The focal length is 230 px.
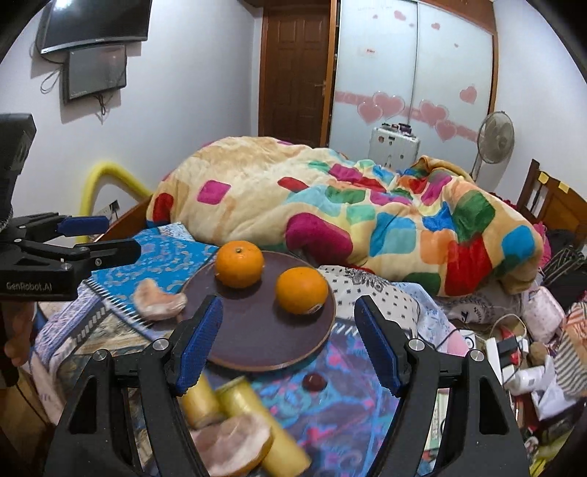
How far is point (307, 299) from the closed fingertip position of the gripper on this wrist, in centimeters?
12.2

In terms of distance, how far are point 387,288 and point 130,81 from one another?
1.61m

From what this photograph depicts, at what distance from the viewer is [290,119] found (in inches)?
94.23

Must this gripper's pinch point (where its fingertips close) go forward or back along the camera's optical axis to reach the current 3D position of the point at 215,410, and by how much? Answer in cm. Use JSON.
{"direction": "forward", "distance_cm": 1.9}

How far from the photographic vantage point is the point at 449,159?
153.2cm

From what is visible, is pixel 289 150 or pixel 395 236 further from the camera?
pixel 289 150

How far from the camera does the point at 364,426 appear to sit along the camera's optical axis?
0.523 ft

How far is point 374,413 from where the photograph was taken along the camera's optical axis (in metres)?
0.17

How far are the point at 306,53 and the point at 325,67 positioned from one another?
0.923 feet

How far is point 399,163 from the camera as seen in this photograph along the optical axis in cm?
142.9

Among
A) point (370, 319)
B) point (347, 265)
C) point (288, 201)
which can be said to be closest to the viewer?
point (370, 319)

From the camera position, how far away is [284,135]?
253.9 centimetres

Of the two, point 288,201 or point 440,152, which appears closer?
point 288,201

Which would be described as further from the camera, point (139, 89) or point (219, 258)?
point (139, 89)

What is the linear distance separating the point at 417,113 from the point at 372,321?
2070 mm

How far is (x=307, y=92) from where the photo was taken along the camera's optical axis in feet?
7.04

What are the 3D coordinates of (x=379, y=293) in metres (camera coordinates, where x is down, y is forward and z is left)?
(0.072, 0.303, -0.134)

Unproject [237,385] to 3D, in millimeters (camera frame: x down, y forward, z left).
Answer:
(127, 171, 44)

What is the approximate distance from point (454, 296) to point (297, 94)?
8.390 feet

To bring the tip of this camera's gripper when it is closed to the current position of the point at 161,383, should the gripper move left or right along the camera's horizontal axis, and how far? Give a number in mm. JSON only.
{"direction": "left", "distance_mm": 40}

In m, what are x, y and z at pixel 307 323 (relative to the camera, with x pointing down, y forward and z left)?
(0.095, 0.258, -0.025)

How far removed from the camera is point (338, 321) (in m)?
0.27

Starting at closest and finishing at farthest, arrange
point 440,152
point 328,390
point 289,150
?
point 328,390 → point 289,150 → point 440,152

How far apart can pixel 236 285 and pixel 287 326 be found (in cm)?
8.4

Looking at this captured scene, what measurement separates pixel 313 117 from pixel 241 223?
226.1 cm

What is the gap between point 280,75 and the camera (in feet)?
6.89

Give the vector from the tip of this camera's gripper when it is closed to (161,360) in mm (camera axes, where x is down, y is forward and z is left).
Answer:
(4, -66, 45)
